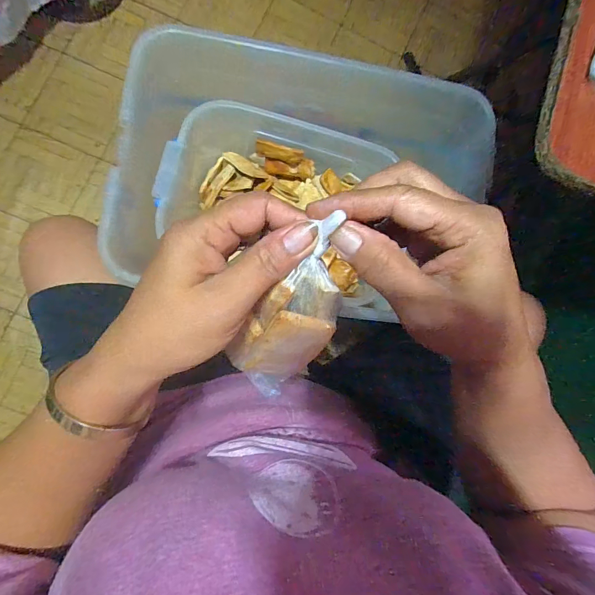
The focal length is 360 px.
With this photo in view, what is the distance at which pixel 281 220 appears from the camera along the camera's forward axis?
7.42 inches

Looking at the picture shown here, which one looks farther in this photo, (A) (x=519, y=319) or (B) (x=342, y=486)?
(B) (x=342, y=486)

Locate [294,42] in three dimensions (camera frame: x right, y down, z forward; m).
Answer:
(-0.009, -0.745, 1.072)

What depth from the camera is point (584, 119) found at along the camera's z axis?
0.990 ft

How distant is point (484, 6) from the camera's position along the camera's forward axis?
1022mm

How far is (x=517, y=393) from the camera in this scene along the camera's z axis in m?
0.208

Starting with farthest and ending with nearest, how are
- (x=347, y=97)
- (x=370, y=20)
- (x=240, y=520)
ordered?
(x=370, y=20), (x=347, y=97), (x=240, y=520)

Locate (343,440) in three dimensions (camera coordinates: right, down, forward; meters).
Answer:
(0.042, 0.130, 0.325)

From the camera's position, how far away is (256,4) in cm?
106.5

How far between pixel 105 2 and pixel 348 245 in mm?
1231

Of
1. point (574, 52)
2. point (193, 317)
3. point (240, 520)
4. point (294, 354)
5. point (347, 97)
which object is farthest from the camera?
point (347, 97)

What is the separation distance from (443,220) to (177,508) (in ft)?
0.668

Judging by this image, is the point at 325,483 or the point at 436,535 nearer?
the point at 436,535

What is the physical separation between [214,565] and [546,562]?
204 mm

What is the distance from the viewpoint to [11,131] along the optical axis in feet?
3.037

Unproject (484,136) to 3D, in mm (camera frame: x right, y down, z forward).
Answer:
(260, -223, 507)

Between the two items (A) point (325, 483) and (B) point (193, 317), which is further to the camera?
(A) point (325, 483)

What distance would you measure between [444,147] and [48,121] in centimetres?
102.0

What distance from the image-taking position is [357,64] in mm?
547

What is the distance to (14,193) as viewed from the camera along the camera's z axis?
3.024 ft

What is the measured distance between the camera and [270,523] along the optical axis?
201mm

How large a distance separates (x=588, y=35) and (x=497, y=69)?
48.6cm

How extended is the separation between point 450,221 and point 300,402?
0.249 m
